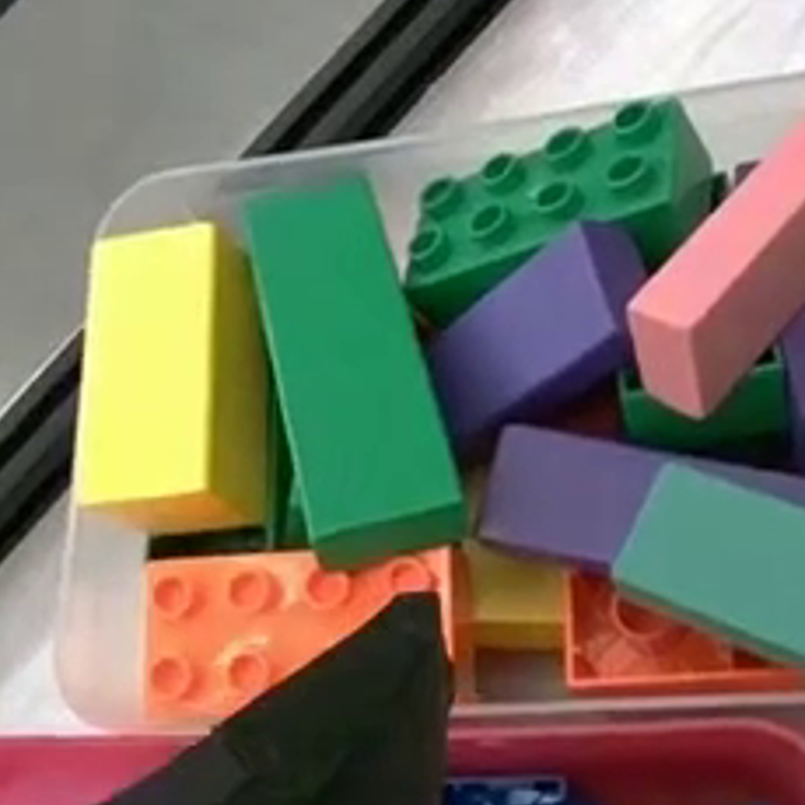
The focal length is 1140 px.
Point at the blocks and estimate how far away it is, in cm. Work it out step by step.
Location: (540, 386)
Endpoints: (502, 286), (578, 399)
Apparent size = sqrt((578 - 502)**2 + (399 - 286)**2) = 136 px
Physical size ~ 2.8 cm
Distance = focal length * physical size / apparent size = 1140 * 2.8 / 136 = 23.5 cm
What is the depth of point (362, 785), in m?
0.07
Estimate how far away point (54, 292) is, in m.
1.43
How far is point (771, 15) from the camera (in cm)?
31.4
